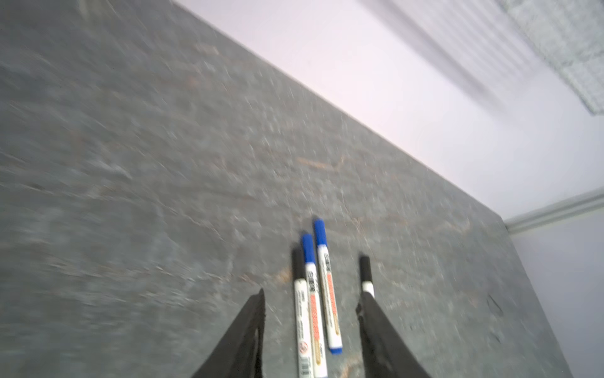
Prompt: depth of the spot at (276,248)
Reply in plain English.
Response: The distance from the camera to the spot at (276,248) is 25.3 cm.

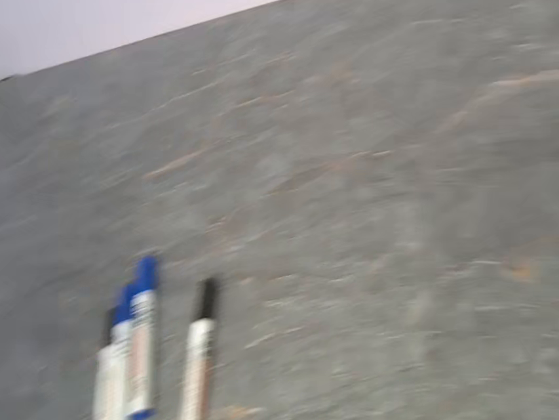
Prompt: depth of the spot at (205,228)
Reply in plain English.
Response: The distance from the camera to the spot at (205,228) is 44.7 cm.

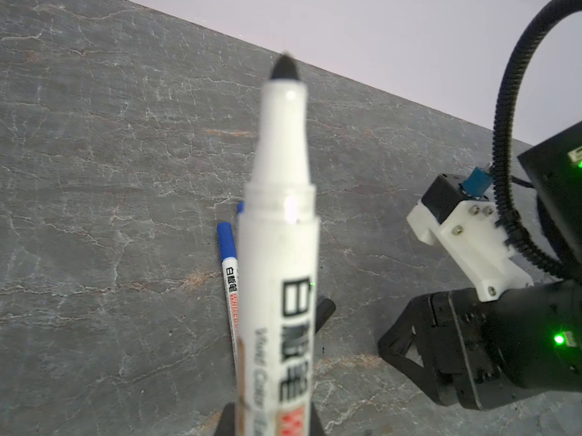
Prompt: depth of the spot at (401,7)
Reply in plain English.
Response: The distance from the camera to the spot at (401,7) is 47.1 cm.

